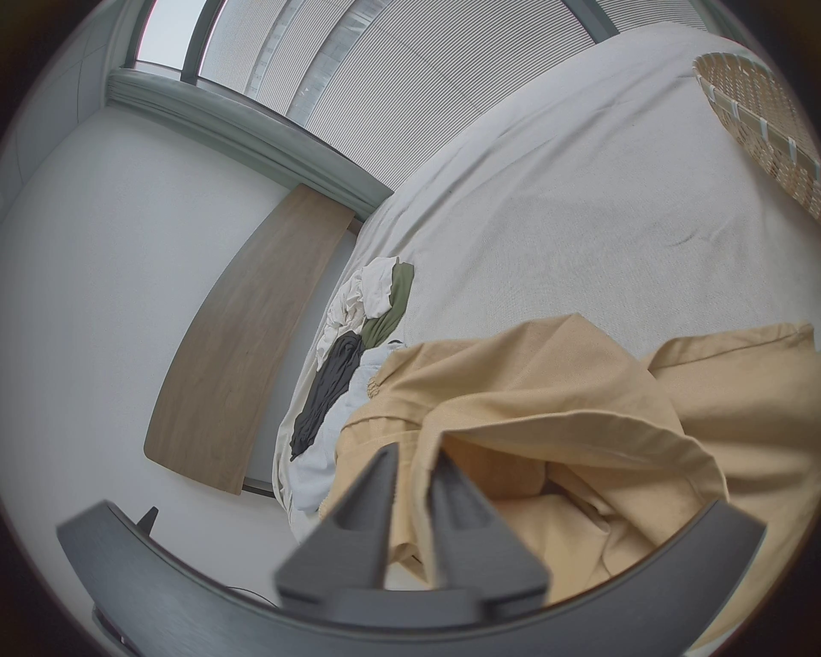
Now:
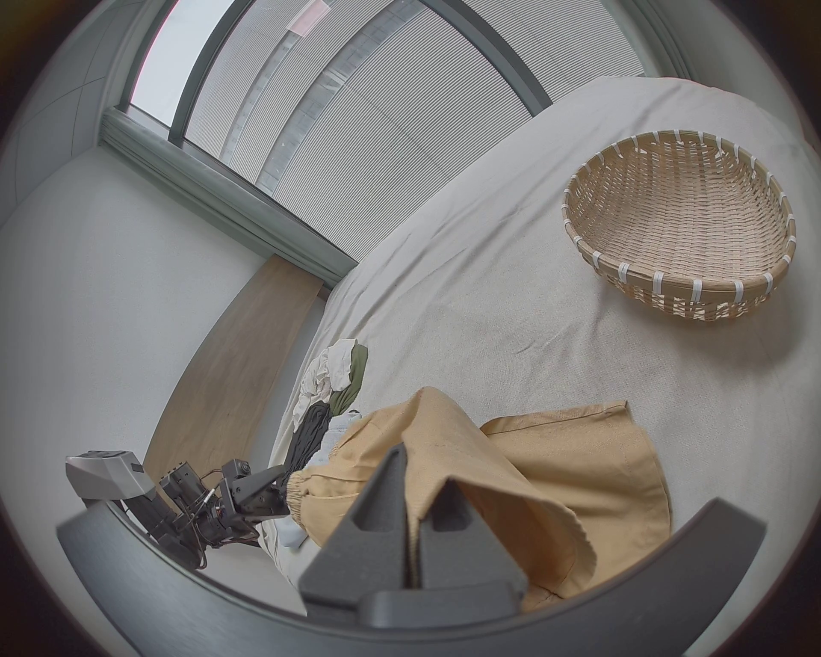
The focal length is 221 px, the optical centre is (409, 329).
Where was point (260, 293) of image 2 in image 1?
[285, 223]
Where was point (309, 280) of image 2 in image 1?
[339, 211]
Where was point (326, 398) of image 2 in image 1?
[358, 328]
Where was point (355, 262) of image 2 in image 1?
[392, 190]
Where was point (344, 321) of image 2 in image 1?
[381, 242]
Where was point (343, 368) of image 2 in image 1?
[381, 290]
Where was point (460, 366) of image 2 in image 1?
[579, 266]
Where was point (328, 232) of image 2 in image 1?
[361, 157]
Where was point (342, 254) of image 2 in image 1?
[377, 182]
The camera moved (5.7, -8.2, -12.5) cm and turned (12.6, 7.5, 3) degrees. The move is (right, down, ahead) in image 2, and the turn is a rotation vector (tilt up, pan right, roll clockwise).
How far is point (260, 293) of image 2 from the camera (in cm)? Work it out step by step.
Match in image 1: (285, 223)
Lens distortion: too large to triangulate
Depth ≈ 108.7 cm
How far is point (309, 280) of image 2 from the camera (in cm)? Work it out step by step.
Match in image 1: (339, 211)
Lens distortion: too large to triangulate
Depth ≈ 136.4 cm
